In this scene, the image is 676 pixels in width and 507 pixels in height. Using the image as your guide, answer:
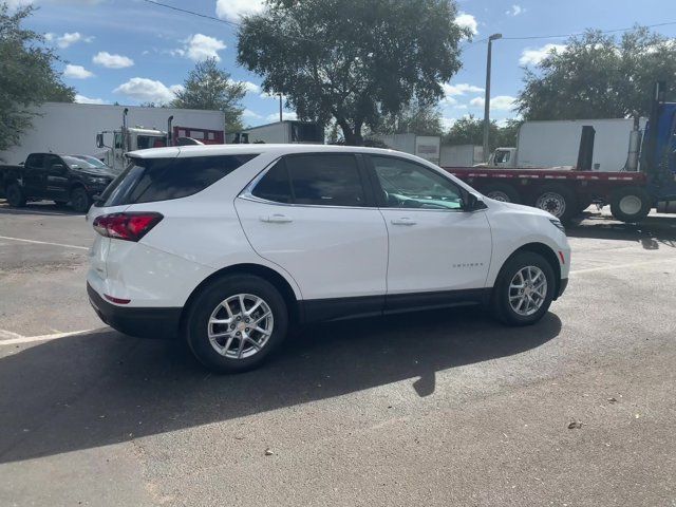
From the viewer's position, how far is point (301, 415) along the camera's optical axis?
12.4ft

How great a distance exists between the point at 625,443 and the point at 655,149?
13043 mm

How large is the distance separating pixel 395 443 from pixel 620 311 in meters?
3.98

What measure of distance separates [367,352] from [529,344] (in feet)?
4.82

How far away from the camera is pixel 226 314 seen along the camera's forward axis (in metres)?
4.31

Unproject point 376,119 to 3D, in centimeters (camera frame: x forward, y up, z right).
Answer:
(3162, 727, 210)

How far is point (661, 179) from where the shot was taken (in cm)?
1423

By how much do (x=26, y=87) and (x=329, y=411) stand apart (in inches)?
1001

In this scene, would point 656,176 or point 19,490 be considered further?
point 656,176

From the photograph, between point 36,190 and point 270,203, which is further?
point 36,190

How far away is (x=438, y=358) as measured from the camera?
4.83m

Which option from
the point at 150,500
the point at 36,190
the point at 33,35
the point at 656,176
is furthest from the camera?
the point at 33,35

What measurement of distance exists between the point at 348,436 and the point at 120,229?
6.92ft

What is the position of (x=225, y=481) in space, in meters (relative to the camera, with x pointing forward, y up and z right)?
(3.03, -1.19, -0.59)

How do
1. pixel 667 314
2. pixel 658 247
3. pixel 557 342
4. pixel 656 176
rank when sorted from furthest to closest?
1. pixel 656 176
2. pixel 658 247
3. pixel 667 314
4. pixel 557 342

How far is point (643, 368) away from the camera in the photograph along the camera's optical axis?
15.2 ft

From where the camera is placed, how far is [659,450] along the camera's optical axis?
3346 millimetres

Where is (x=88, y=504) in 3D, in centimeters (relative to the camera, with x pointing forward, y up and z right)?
(281, -121, -121)

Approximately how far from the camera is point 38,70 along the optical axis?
25.0m

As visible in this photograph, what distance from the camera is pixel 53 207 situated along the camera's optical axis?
19594mm

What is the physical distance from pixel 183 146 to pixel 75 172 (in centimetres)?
1417

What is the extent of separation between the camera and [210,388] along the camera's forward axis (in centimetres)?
417

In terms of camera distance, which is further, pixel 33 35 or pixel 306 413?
pixel 33 35
